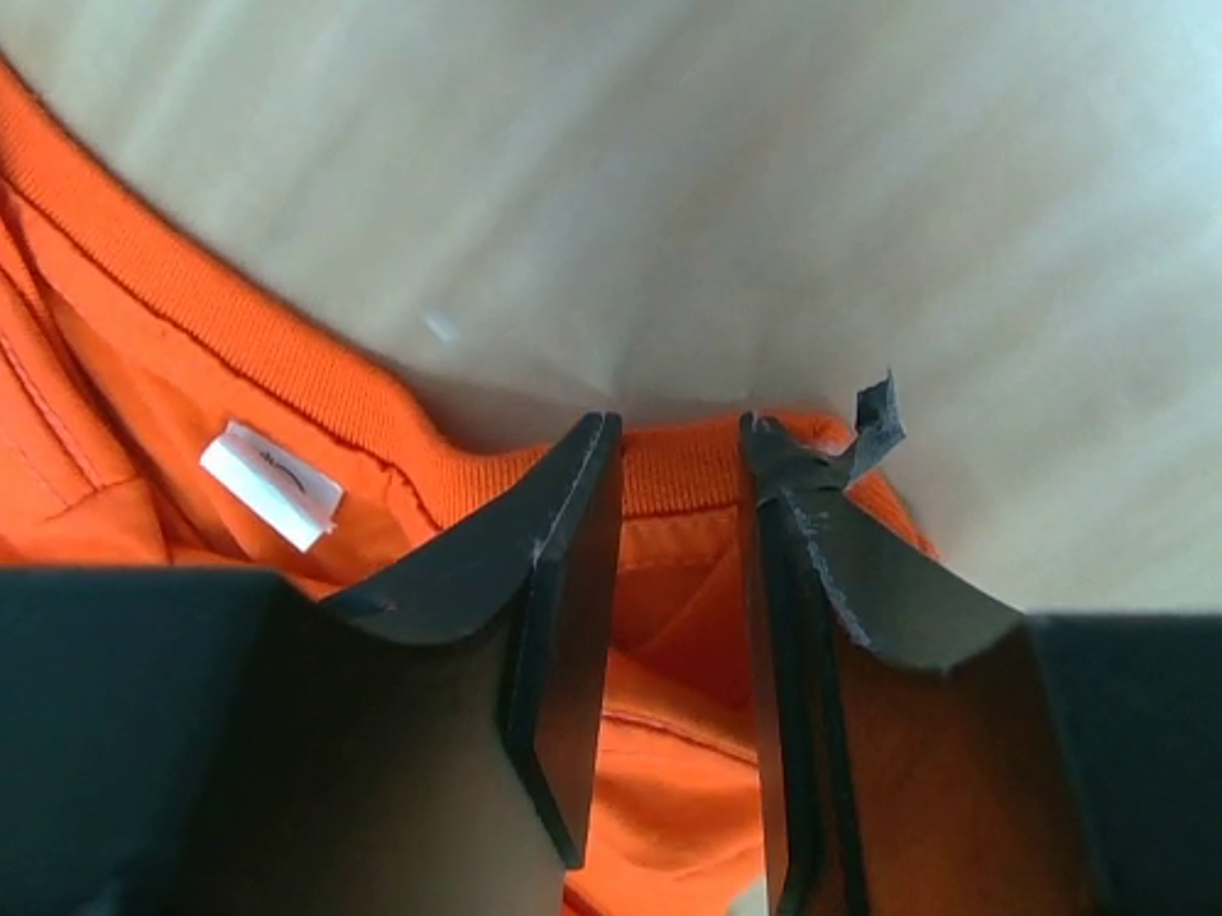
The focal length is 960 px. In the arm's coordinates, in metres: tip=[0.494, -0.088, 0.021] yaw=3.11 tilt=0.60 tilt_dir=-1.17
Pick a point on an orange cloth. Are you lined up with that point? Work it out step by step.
Orange cloth: pixel (84, 346)
Where the gripper would land if lowered straight down: (679, 437)
Error right in the picture ≈ -0.114 m
Error up in the picture ≈ 0.003 m
Picture right, in the arm's axes = (cos(yaw), sin(yaw)) = (cos(3.11), sin(3.11)) = (-1.000, 0.032)
Picture up, in the arm's axes = (-sin(yaw), cos(yaw)) = (-0.032, -1.000)
Move = error right · picture right + error up · picture up = -0.114 · (-1.000, 0.032) + 0.003 · (-0.032, -1.000) = (0.114, -0.007) m
Target = tip + move = (0.494, -0.088) + (0.114, -0.007) = (0.608, -0.095) m
Length of the move = √(0.114² + (-0.007)²) = 0.114 m
Lined up (within 0.02 m)? 0.114 ≥ 0.02, so no
